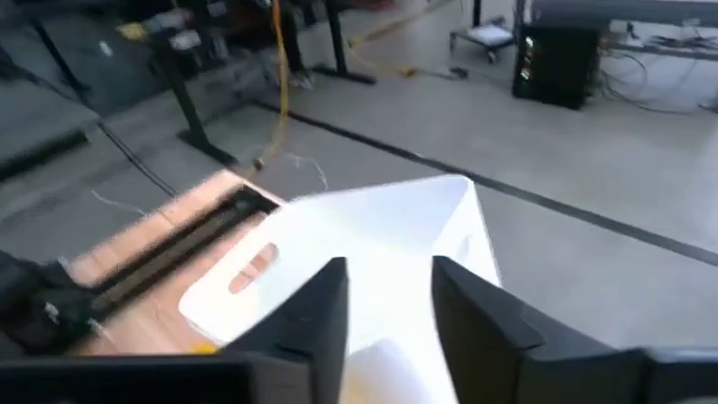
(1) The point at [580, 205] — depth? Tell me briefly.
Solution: Estimated at 6.0 ft.
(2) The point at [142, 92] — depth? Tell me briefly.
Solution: Estimated at 10.4 ft.
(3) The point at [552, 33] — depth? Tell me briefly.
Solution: Estimated at 7.8 ft.
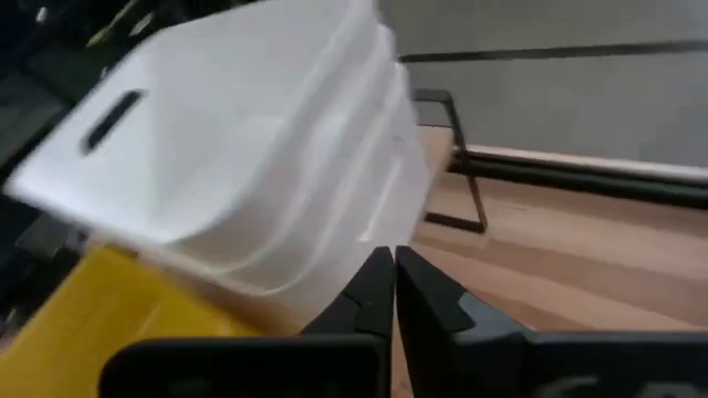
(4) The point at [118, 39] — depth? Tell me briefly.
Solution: Estimated at 6.8 ft.
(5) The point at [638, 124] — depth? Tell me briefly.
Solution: Estimated at 4.2 ft.
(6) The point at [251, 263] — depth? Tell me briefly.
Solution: Estimated at 0.5 ft.
